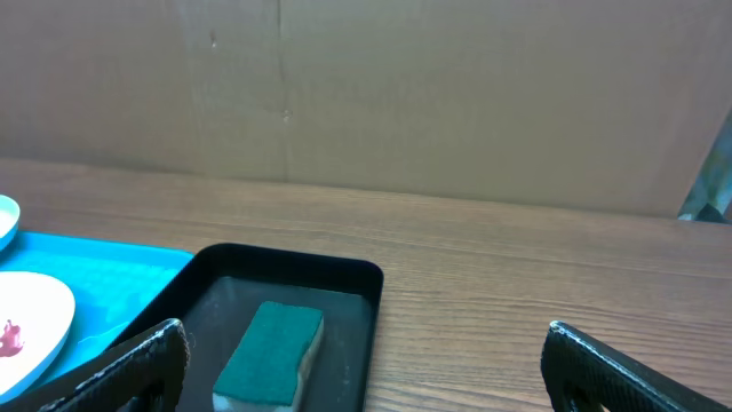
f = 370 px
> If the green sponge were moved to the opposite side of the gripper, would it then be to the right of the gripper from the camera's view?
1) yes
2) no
1)
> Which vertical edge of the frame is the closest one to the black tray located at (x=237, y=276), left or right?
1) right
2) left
2)
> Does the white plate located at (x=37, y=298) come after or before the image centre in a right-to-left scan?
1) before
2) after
2)
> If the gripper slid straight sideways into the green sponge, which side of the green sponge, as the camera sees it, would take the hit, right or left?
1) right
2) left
1)
